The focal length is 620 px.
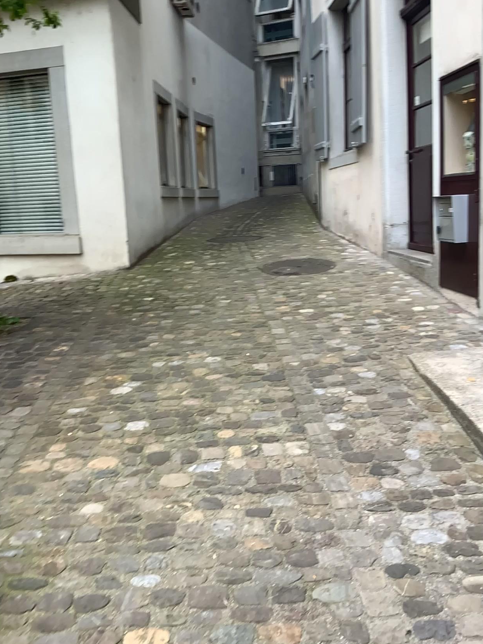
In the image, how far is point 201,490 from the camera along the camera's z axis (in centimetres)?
239

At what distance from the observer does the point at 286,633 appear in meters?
1.75

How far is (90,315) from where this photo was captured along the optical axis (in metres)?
4.75

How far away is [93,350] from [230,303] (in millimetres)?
1249

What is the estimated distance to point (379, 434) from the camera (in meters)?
2.72

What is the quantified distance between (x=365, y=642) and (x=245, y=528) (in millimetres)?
578

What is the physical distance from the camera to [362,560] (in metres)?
2.00

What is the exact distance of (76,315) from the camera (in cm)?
478

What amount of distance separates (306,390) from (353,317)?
1.21m

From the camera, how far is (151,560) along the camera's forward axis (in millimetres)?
2027

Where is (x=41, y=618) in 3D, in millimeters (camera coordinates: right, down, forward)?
(-575, 850, 1828)

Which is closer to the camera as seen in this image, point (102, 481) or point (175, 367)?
point (102, 481)

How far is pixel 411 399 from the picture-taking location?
300cm

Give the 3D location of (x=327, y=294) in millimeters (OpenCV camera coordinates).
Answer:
(673, -216, 4884)

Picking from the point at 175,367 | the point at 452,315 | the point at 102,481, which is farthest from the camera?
the point at 452,315

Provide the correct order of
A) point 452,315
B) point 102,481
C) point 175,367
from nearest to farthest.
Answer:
point 102,481, point 175,367, point 452,315

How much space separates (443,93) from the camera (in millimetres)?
4391

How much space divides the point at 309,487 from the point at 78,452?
101cm

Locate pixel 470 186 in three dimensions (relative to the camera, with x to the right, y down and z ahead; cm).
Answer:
(164, -97, 442)

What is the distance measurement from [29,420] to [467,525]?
6.70 feet

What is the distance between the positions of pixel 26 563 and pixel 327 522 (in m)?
1.00

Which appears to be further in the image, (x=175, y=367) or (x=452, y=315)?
(x=452, y=315)
